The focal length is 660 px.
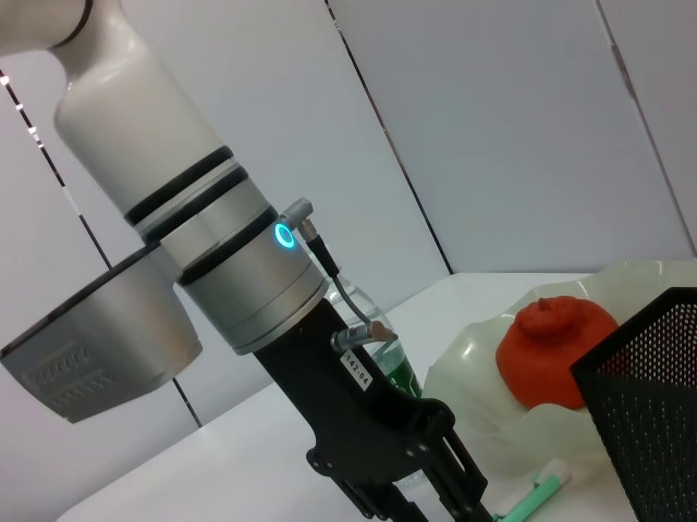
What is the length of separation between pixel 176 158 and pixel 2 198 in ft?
1.89

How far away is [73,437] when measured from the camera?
2.591 feet

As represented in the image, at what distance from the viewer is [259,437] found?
0.70 meters

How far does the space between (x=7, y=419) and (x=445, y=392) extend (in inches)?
21.82

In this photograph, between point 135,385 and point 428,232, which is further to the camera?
point 428,232

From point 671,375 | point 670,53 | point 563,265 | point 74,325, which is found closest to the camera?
point 74,325

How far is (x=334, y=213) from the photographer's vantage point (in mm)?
892

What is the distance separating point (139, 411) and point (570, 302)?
0.57 meters

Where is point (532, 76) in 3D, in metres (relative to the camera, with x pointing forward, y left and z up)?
(0.641, -0.170, 0.180)

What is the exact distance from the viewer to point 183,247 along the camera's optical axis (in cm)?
28.7

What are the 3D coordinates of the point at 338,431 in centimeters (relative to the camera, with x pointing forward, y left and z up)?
(32.4, 0.9, -8.3)

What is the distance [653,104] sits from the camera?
0.55 m

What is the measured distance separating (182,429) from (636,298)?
57.7 centimetres

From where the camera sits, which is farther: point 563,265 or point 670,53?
point 563,265

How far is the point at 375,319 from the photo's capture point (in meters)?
0.46

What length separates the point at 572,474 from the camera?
1.303 ft

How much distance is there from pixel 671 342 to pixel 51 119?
28.18 inches

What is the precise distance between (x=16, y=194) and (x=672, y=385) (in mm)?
734

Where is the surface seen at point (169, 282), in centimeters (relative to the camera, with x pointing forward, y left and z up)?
(28.5, 8.0, -0.9)

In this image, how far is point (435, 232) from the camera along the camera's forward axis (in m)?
0.94

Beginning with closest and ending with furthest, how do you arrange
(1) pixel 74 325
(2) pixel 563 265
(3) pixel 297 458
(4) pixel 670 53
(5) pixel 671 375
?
1. (1) pixel 74 325
2. (5) pixel 671 375
3. (4) pixel 670 53
4. (3) pixel 297 458
5. (2) pixel 563 265

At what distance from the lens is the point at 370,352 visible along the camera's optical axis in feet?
1.49

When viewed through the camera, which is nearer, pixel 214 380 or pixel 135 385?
pixel 135 385
